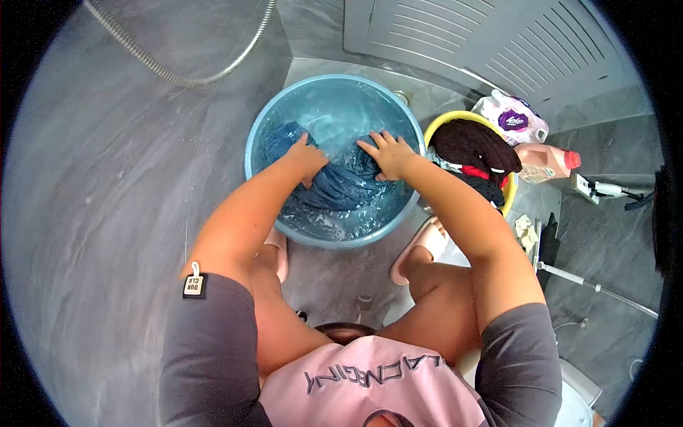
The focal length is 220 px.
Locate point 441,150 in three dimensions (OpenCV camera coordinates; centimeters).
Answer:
(31.1, -21.4, 57.1)

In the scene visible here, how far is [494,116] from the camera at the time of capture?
54.1 centimetres

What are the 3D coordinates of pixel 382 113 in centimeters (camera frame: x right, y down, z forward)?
(12.5, -29.4, 53.2)

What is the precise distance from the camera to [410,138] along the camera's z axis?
1.683ft

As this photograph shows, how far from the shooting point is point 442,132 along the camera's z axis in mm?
554

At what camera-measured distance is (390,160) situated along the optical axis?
1.374 ft

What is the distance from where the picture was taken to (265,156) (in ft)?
1.74

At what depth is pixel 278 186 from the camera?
1.050 feet

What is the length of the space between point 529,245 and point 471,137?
621 millimetres

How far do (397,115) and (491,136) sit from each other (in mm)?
301

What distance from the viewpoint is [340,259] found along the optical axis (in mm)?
707

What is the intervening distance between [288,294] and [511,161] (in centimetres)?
85.4

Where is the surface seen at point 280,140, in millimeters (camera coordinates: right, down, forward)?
(-146, -214, 535)

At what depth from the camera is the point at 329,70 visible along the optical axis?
666 millimetres

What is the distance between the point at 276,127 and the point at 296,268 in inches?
17.49

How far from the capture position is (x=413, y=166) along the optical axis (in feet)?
1.21
